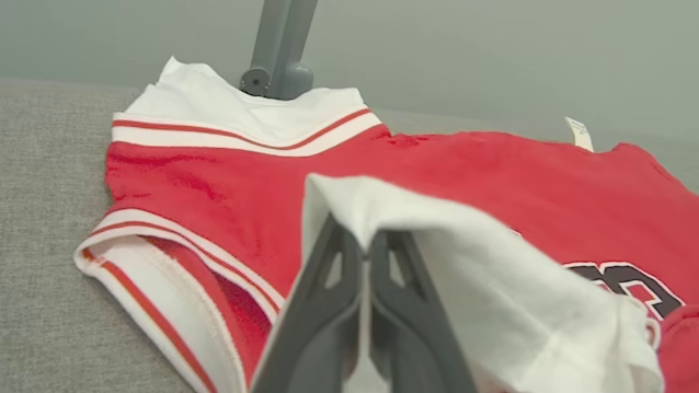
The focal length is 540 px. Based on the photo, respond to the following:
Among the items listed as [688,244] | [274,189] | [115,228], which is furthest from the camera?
[688,244]

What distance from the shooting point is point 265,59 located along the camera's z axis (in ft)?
2.170

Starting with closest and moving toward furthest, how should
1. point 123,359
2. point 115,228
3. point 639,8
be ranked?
point 123,359 → point 115,228 → point 639,8

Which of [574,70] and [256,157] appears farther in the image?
[574,70]

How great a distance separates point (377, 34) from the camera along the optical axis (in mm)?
704

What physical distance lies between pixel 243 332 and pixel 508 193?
21.1 cm

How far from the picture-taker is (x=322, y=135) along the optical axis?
1.045 ft

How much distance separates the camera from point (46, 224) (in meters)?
0.216

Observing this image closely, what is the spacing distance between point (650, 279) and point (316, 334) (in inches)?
11.84

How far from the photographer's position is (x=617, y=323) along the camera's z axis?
0.441 feet

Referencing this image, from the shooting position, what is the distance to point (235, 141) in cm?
27.9

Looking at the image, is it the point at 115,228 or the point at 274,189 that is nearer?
the point at 115,228

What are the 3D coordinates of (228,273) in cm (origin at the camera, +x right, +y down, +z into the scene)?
(-4.7, 3.0, 20.7)

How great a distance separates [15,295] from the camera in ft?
0.618

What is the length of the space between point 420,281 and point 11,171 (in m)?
0.220

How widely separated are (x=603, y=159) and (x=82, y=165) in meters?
0.373

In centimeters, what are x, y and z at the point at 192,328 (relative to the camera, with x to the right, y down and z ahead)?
(-5.5, 4.7, 18.8)

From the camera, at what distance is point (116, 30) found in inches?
22.62

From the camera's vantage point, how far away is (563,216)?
0.339 meters

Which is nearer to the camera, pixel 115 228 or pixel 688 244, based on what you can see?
pixel 115 228

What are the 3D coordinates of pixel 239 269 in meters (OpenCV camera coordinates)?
(-0.043, 0.029, 0.212)

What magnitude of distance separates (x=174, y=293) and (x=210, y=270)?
0.017m

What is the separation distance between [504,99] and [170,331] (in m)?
0.767
